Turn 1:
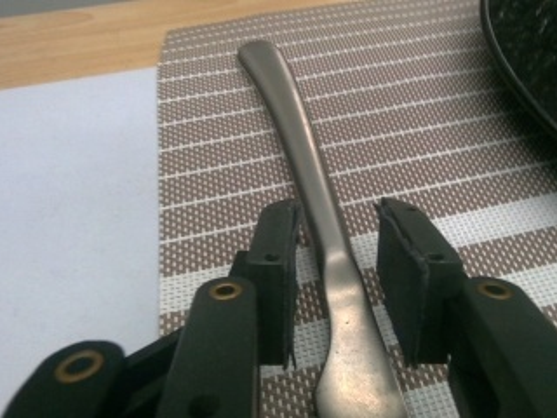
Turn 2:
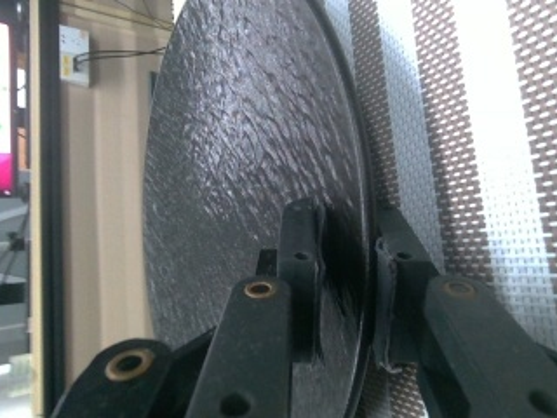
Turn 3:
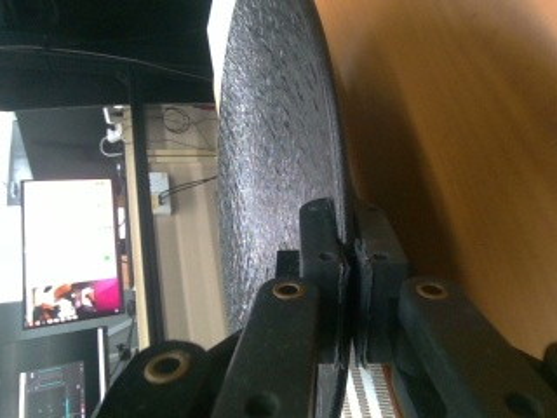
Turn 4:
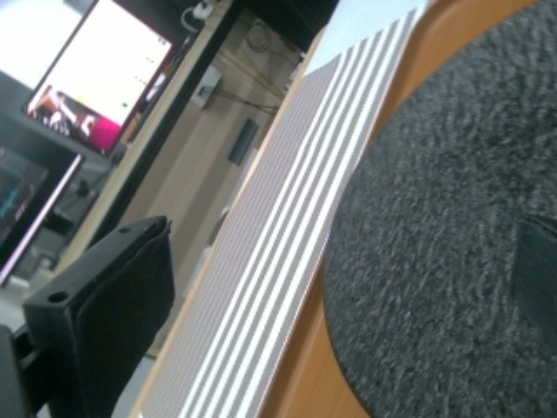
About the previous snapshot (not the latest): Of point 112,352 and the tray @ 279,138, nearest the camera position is the tray @ 279,138.
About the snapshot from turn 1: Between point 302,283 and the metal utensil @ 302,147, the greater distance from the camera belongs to the metal utensil @ 302,147.
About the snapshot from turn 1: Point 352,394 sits 7.5 centimetres from the camera.
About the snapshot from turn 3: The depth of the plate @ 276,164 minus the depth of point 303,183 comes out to 3.0 centimetres.
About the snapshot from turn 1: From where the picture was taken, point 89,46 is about 21.0 centimetres away.
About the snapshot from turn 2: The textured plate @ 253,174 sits 14.7 centimetres from the camera.
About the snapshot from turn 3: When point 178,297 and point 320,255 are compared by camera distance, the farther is point 178,297.
